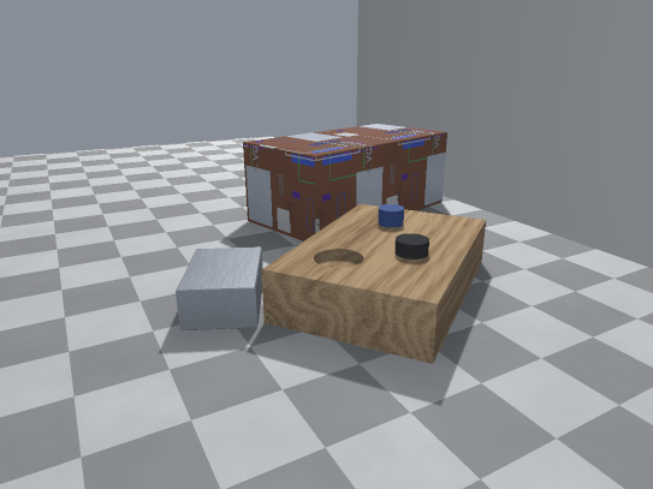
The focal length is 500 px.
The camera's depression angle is 21°.
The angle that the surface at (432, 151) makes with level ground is 90°.
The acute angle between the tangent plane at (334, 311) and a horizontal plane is 90°.
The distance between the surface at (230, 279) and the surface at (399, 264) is 12.8 centimeters.
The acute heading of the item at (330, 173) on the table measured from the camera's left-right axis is 44°.
